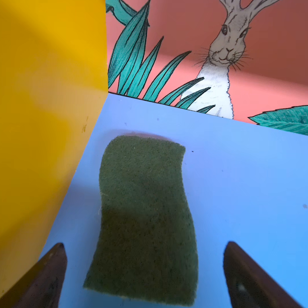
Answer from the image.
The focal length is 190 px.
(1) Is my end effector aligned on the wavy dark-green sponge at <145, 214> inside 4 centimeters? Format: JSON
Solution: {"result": true}
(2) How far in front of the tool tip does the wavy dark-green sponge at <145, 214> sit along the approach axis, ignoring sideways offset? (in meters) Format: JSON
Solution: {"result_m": 0.042}
